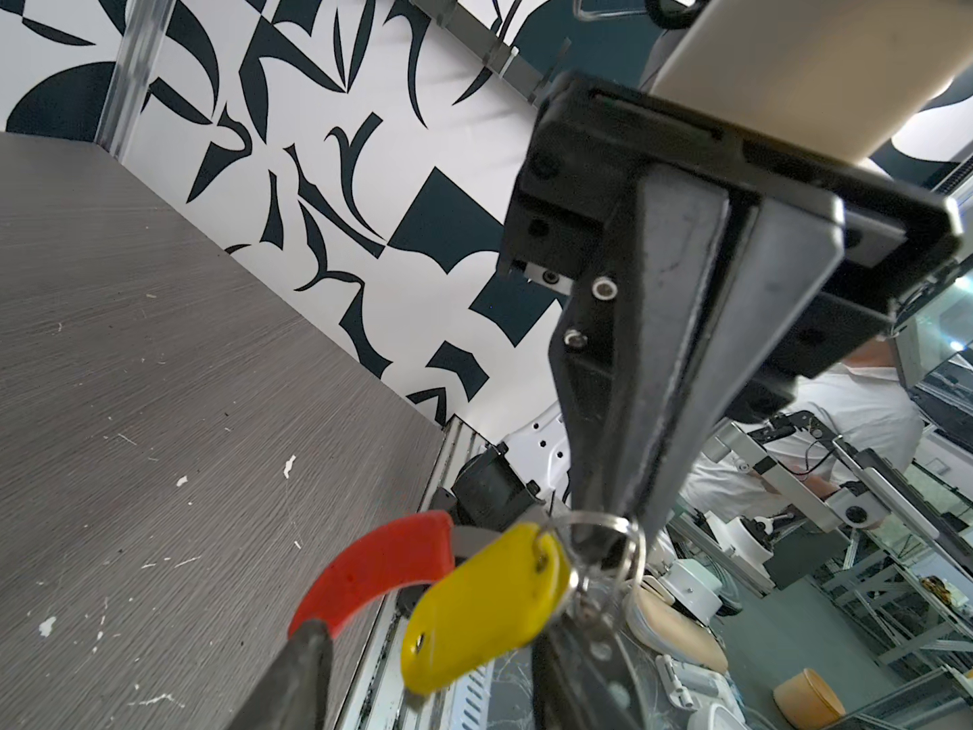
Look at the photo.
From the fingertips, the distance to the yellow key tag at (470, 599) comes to 0.7 in.
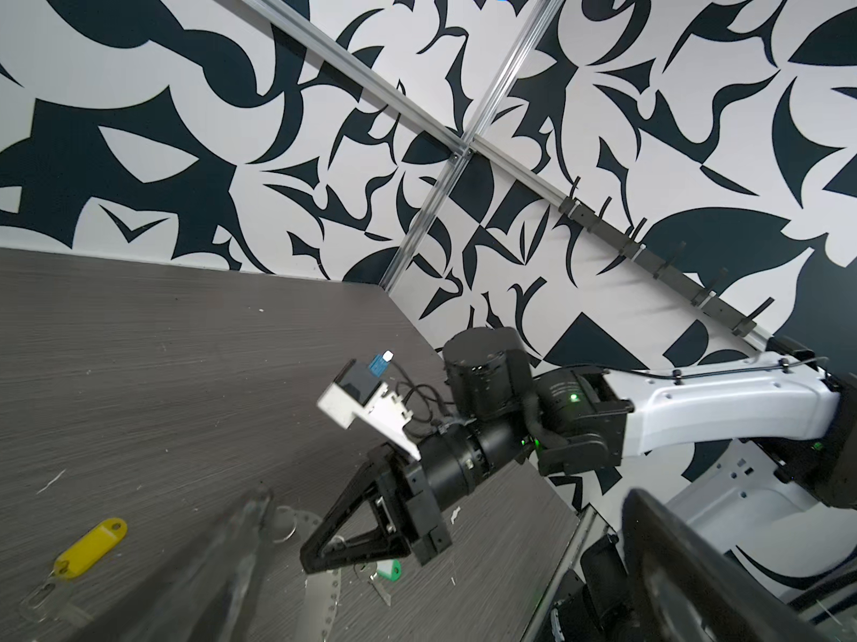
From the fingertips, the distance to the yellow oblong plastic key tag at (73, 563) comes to 14.4 in.
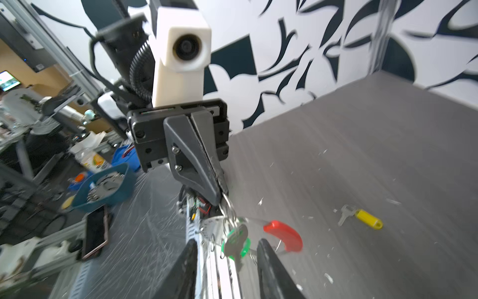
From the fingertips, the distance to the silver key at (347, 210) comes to 16.2 in.
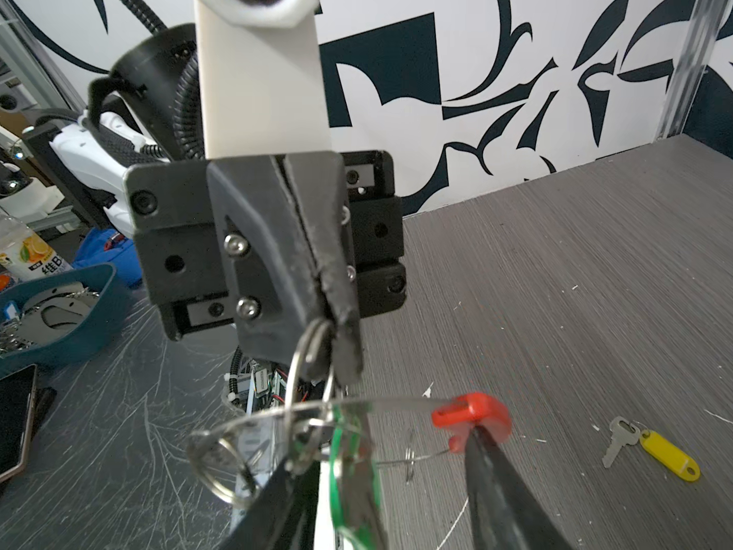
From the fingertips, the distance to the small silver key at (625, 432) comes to 14.5 in.
